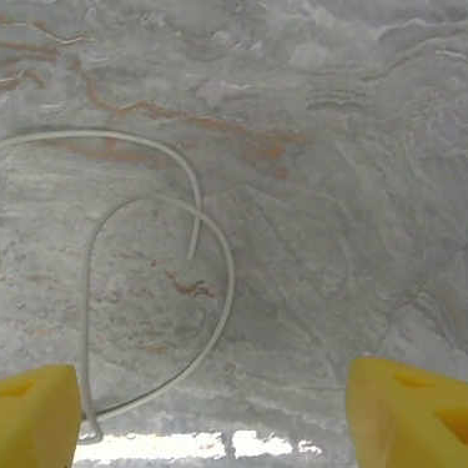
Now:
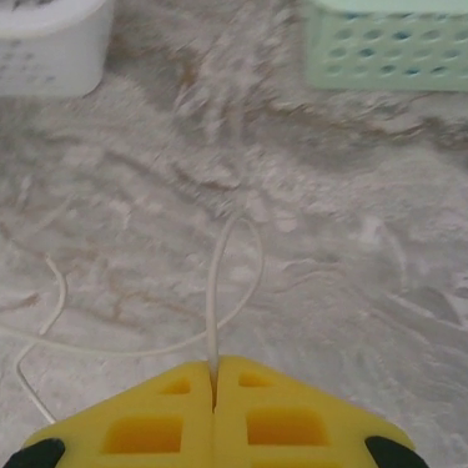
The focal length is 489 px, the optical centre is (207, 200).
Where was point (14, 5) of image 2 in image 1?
out of view
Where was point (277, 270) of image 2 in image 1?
[367, 42]
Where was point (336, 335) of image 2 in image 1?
out of view
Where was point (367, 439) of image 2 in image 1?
on the gripper
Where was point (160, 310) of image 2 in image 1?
[179, 128]
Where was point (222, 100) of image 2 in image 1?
out of view
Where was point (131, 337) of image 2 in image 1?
[139, 177]
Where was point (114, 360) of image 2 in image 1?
[117, 215]
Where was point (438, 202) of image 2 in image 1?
out of view
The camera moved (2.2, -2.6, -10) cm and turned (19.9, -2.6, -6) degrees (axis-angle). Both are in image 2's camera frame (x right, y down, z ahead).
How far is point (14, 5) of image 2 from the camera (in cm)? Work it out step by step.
Same point in image 1: out of view, so can't triangulate
Depth: about 33.3 cm
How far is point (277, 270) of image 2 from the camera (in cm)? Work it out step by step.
Same point in image 1: (367, 42)
Lens distortion: small
Without the rotation = (367, 42) rotated by (-19.9, 2.6, 6) degrees = (391, 234)
Parallax in x = 391 - 277 = 114 px
Pixels from centre = 391 - 207 = 184 px
Depth = (focal length * move right - pixels from centre * move ahead) / parallax = (489 * 2.2 - 184 * (-10)) / 114 = (1075.8 - (-1840)) / 114 = 2915.8 / 114 = 25.6 cm
